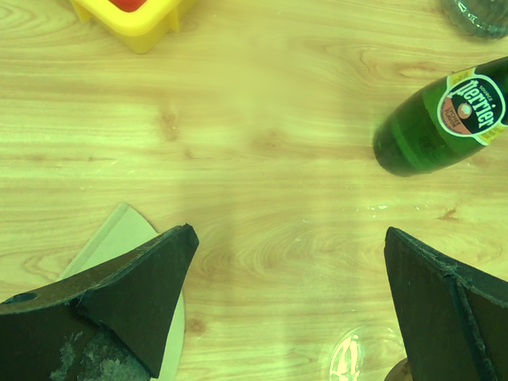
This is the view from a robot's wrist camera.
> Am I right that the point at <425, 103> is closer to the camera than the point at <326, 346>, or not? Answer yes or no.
yes
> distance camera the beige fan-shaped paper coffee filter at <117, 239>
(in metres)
0.281 metres
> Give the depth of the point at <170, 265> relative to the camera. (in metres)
0.129 metres
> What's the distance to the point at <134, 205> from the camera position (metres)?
0.289 metres
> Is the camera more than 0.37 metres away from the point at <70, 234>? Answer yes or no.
no
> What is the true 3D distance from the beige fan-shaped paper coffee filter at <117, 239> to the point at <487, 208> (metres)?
0.358 metres
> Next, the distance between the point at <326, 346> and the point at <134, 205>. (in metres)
0.200 metres
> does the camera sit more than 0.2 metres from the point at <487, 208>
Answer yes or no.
yes
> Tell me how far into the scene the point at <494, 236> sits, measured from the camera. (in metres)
0.331 metres
